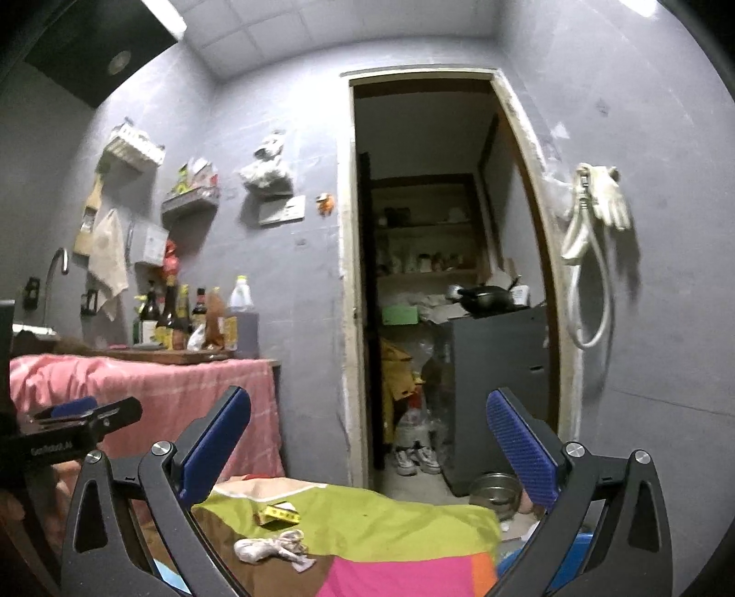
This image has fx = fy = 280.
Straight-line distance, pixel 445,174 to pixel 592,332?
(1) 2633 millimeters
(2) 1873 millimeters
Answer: 2
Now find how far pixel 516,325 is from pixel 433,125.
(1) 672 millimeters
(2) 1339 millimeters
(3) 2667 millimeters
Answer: 2
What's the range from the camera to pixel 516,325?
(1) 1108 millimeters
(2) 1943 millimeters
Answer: 1
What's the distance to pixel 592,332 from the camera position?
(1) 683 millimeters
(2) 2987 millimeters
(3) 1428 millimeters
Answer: 1
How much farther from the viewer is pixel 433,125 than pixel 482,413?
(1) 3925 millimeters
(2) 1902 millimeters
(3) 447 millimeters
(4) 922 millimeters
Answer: 3
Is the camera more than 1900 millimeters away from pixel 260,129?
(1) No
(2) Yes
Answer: 1
